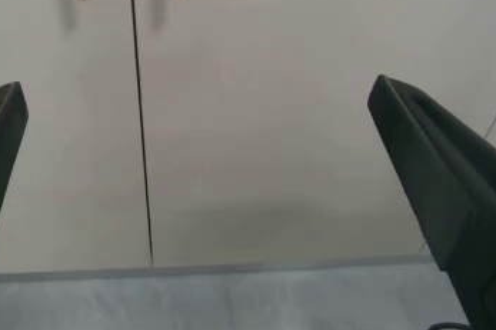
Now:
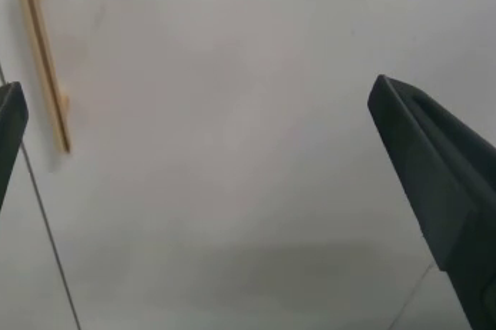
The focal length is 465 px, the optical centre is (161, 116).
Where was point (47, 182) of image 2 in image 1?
[151, 42]
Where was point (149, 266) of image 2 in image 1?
[223, 146]
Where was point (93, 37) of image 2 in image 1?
out of view
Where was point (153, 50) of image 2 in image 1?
out of view
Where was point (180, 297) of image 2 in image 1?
[246, 186]
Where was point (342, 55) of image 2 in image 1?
out of view
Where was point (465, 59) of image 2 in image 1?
out of view
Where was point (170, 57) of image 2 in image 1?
out of view
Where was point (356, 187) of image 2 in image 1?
[418, 53]
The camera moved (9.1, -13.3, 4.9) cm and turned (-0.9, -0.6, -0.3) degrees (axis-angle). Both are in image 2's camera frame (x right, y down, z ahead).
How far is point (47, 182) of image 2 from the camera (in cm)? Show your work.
Match in image 1: (151, 42)
Lens distortion: small
With the camera's turn undone = (151, 42) rotated by (0.9, 0.6, 0.3) degrees = (156, 34)
Parallax in y = 34 − 182 = -148 px
Pixels from centre = 34 − 116 = -82 px
Depth = (focal length × move down − pixels from centre × move ahead) / parallax = (465 × (-13.3) − (-82) × 4.9) / (-148) = (-6184.5 − (-401.8)) / (-148) = -5782.7 / (-148) = 39.1 cm
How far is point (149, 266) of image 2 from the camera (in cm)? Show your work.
Match in image 1: (223, 146)
Lens distortion: small
With the camera's turn undone = (223, 146) rotated by (0.9, 0.6, 0.3) degrees = (228, 139)
Parallax in y = 139 − 266 = -127 px
Pixels from centre = 139 − 116 = 23 px
Depth = (focal length × move down − pixels from centre × move ahead) / parallax = (465 × (-13.3) − 23 × 4.9) / (-127) = (-6184.5 − 112.7) / (-127) = -6297.2 / (-127) = 49.6 cm
